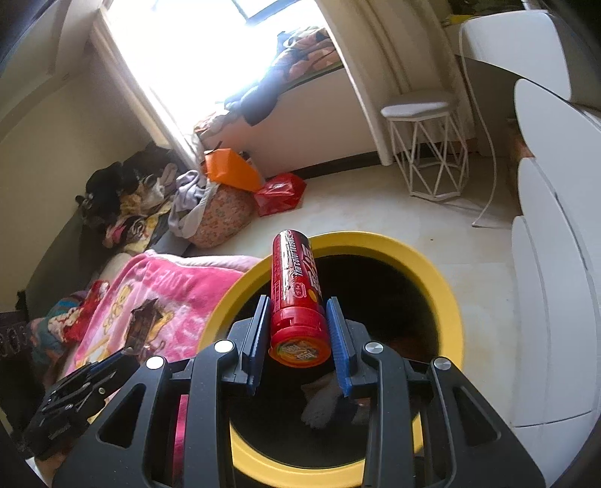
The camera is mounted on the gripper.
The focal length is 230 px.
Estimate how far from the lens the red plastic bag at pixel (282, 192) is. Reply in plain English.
Relative to the camera, the red plastic bag at pixel (282, 192) sits at a depth of 1.48 m.
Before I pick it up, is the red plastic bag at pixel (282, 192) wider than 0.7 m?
no
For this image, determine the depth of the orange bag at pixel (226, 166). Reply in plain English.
From where the picture was taken, the orange bag at pixel (226, 166) is about 1.44 m away.
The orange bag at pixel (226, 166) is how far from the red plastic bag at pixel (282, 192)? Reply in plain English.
Between the red plastic bag at pixel (282, 192) and the orange bag at pixel (226, 166), the distance is 0.43 m.
